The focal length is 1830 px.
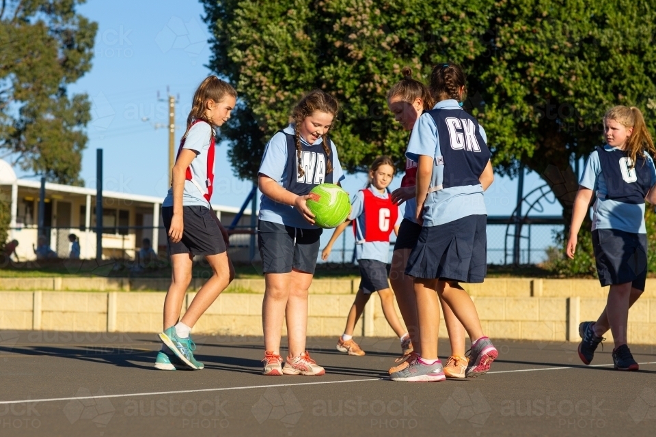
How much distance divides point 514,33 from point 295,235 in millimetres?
16405

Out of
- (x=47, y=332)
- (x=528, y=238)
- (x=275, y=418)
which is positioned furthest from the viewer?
(x=528, y=238)

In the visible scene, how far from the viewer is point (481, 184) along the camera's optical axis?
1198cm

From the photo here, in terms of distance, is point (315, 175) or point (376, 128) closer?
point (315, 175)

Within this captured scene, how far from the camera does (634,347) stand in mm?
20363

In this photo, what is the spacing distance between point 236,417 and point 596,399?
2564 millimetres

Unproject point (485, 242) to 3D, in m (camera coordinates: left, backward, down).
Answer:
(-1.01, -11.74, 0.15)

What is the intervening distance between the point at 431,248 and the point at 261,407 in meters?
2.64

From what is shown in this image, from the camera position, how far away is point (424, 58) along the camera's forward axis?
30.1m

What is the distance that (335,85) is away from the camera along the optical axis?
3028 cm

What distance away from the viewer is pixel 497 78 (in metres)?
28.7

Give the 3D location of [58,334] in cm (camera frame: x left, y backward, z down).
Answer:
(347, -2362, 150)

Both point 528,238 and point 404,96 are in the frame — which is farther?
point 528,238

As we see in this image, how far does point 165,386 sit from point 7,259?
109 ft

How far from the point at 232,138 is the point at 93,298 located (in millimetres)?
15719

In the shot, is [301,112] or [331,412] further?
[301,112]

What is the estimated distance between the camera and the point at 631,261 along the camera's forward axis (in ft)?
45.8

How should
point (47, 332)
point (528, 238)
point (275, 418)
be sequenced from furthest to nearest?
point (528, 238), point (47, 332), point (275, 418)

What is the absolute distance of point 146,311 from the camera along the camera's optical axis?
24.9 m

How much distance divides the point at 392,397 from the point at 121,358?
622 cm

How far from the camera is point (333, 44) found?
30.4 meters

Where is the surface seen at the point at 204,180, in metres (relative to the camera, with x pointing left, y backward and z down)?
(0.91, -13.51, -0.28)

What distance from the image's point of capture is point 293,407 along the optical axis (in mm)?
9163
